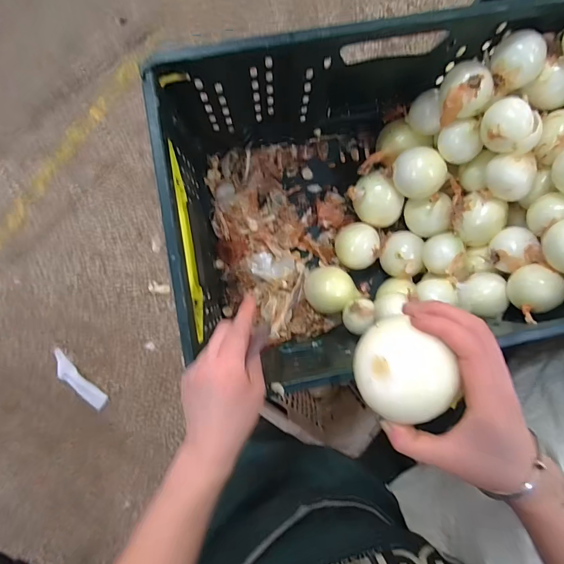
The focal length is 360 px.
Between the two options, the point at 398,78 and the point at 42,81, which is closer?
the point at 398,78

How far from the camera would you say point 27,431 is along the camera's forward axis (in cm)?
125.9

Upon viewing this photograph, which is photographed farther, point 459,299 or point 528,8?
point 459,299

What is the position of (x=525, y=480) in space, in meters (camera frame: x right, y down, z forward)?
(0.174, 0.142, 0.236)

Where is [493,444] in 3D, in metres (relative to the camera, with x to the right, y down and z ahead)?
(0.146, 0.112, 0.230)

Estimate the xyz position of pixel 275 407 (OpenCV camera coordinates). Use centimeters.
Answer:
(-0.9, 25.7, 72.2)

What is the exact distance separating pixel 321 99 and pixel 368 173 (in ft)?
0.47

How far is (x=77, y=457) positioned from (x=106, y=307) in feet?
1.70

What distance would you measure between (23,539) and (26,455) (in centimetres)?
27.1

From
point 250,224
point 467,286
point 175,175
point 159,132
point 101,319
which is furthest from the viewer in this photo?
point 101,319

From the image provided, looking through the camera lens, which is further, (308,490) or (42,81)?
(42,81)

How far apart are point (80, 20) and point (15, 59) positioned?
0.26 metres

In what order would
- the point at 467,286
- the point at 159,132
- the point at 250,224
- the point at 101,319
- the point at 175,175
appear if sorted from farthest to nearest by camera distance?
the point at 101,319 > the point at 250,224 > the point at 467,286 > the point at 175,175 > the point at 159,132

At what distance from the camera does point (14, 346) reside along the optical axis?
4.195 feet

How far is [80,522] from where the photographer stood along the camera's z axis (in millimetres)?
1229

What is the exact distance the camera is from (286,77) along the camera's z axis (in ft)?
1.61

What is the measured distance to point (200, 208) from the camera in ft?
2.03

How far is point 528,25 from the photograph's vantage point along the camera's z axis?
45.7 centimetres

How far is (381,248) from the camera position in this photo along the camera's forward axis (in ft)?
2.15

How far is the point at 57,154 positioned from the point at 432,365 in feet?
4.82

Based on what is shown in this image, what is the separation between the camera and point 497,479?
23.4 cm

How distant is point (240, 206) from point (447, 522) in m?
0.59

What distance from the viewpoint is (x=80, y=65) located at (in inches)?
52.14
